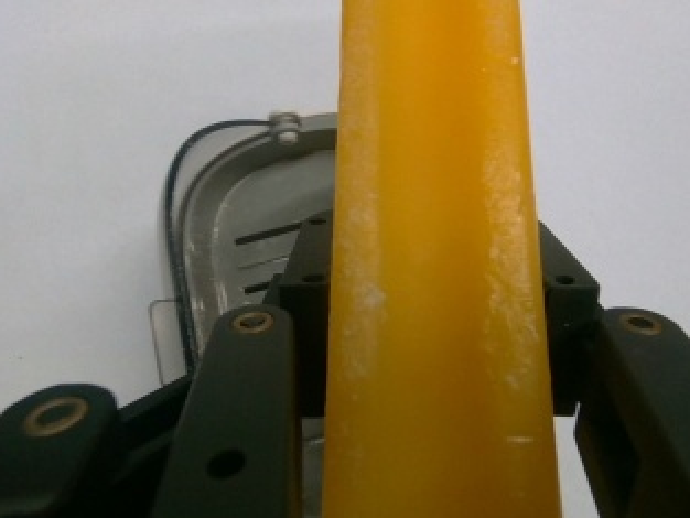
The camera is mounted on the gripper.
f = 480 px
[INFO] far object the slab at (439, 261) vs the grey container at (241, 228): The grey container.
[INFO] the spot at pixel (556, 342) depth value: 3.2 inches.
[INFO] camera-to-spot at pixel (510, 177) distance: 2.9 inches.
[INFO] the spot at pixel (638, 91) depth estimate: 9.3 inches.
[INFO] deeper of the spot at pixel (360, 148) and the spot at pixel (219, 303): The spot at pixel (219, 303).
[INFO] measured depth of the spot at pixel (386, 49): 3.2 inches.
